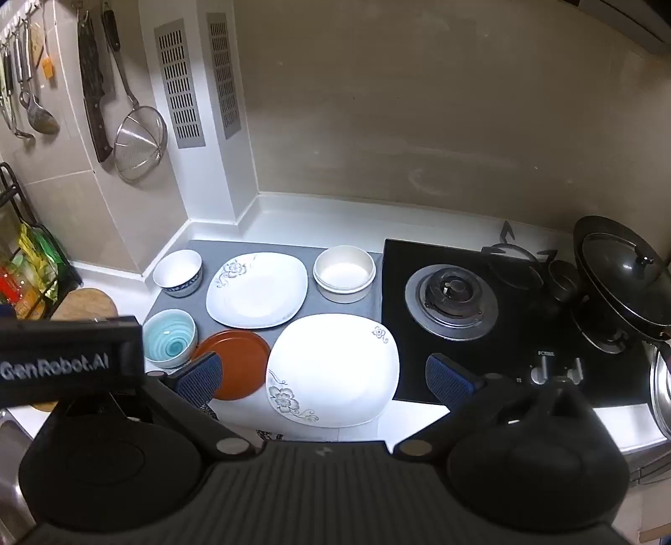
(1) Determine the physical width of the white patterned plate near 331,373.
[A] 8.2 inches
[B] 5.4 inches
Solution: [A]
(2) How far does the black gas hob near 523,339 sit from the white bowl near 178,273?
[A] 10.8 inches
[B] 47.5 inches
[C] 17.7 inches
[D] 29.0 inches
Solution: [D]
